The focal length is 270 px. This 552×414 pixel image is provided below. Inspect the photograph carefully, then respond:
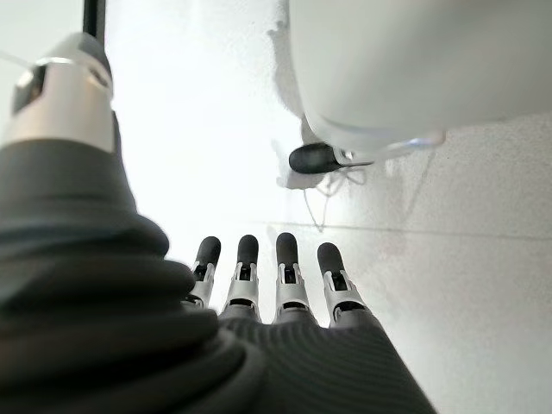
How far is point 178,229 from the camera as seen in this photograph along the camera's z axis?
0.634 m

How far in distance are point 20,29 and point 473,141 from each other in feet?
3.066

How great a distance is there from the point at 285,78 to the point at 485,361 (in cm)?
75.3

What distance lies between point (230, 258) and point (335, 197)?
28.0 cm

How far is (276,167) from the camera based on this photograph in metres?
0.630

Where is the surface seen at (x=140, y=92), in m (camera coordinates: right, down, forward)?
(-0.291, -0.248, 0.674)

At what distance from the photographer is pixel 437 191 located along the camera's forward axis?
24.52 inches

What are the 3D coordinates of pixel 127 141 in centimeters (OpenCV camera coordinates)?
(-32.2, -12.9, 67.1)

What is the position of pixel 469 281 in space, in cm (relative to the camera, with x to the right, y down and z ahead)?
(45.8, 19.1, 60.5)

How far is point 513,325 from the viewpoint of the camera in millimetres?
593

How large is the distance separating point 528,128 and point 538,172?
9.7 cm

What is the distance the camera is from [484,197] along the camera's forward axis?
616mm

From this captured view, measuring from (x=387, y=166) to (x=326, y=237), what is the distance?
220 millimetres

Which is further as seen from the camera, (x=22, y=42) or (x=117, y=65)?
(x=117, y=65)

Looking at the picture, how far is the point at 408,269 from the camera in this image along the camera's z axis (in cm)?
61.2

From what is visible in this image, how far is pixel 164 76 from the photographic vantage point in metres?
0.670

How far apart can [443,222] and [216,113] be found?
574 millimetres

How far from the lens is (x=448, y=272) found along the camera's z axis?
23.97 inches

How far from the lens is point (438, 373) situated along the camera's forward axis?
591 mm
